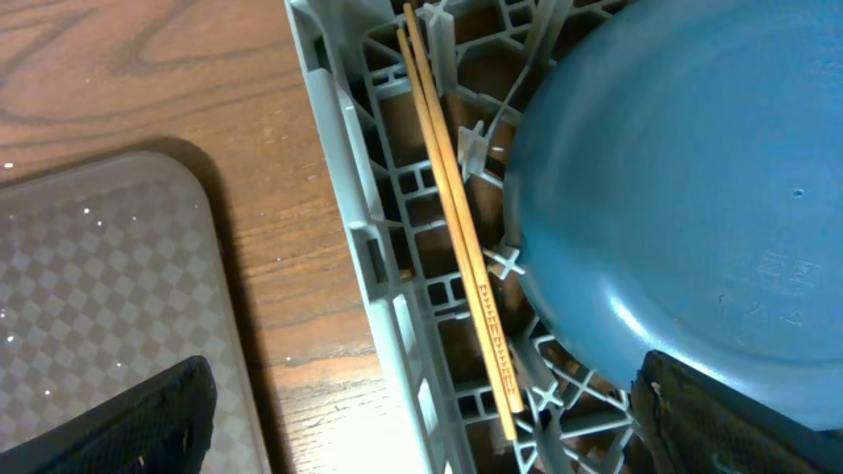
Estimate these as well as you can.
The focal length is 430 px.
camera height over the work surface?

26.5 cm

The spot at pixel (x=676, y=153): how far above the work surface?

10.1 cm

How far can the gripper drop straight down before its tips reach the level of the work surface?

17.0 cm

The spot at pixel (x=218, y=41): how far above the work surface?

0.0 cm

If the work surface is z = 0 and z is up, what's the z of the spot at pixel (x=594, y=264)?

9.5 cm

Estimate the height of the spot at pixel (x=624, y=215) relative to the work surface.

9.8 cm

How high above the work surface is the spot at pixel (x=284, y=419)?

0.0 cm

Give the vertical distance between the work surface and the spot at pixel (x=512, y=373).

2.5 cm

